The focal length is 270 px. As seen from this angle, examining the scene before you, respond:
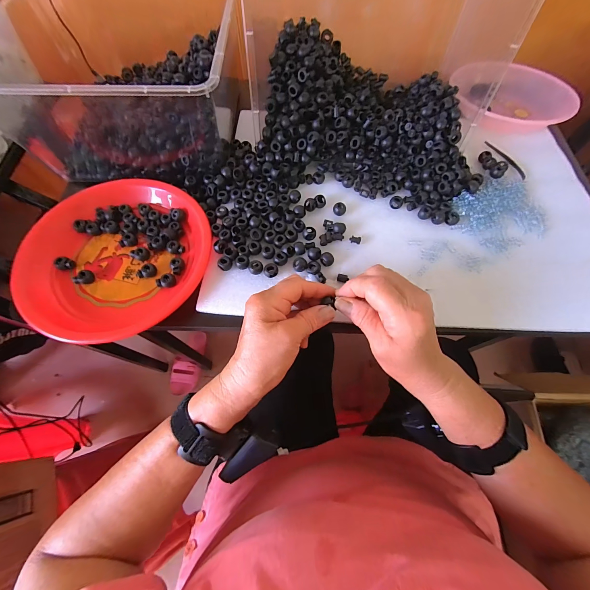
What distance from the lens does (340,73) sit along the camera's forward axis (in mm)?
409

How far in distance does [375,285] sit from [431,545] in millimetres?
208

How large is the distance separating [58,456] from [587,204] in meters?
1.29

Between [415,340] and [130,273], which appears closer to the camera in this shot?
[415,340]

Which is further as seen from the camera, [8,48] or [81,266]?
[8,48]

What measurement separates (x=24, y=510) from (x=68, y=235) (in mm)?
450

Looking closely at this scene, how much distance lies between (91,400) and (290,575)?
43.83 inches

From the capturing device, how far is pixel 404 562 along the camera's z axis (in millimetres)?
197

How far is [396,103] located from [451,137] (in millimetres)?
118

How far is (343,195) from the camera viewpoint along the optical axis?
1.289ft

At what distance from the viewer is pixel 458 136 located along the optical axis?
1.228 feet

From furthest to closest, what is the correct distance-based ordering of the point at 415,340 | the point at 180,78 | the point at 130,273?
the point at 180,78, the point at 130,273, the point at 415,340

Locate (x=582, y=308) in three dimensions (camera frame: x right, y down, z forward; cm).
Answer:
(34.6, 1.6, 33.0)

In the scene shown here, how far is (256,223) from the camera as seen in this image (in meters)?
0.36

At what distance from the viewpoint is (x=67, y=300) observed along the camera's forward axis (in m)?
0.34

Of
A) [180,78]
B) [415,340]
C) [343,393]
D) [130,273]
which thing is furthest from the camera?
[343,393]

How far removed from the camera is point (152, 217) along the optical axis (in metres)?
0.38

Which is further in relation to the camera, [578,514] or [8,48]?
[8,48]

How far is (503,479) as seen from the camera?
0.844ft

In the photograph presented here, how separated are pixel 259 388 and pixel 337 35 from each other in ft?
1.66

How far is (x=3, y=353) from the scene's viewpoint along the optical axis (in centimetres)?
77.4

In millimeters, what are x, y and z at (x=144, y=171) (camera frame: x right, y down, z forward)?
(-218, -178, 397)

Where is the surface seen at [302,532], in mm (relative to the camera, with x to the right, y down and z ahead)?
(6, 191, 220)
